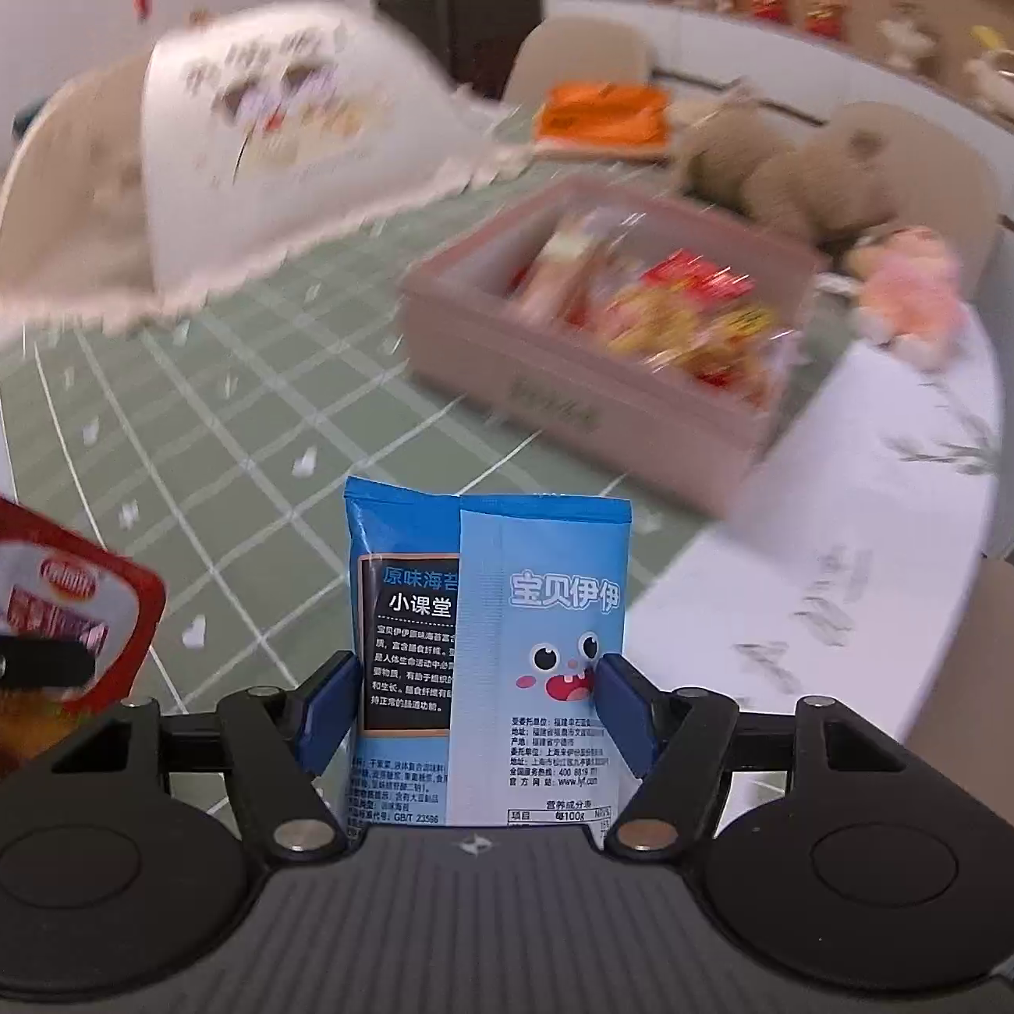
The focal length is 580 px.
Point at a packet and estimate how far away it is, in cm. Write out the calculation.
Position in the image: (489, 607)
Endpoints: (360, 657), (595, 661)
Size in pixels = sqrt((595 - 360)^2 + (661 - 657)^2) = 235 px
True size: about 5.4 cm
Depth = focal length * true size / size in pixels = 580 * 5.4 / 235 = 13.3 cm
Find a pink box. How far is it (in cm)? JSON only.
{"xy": [679, 434], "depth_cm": 25.4}
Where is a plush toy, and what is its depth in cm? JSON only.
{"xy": [822, 192], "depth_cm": 37.1}
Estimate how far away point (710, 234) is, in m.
0.35
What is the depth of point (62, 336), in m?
0.43
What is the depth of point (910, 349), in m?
0.34
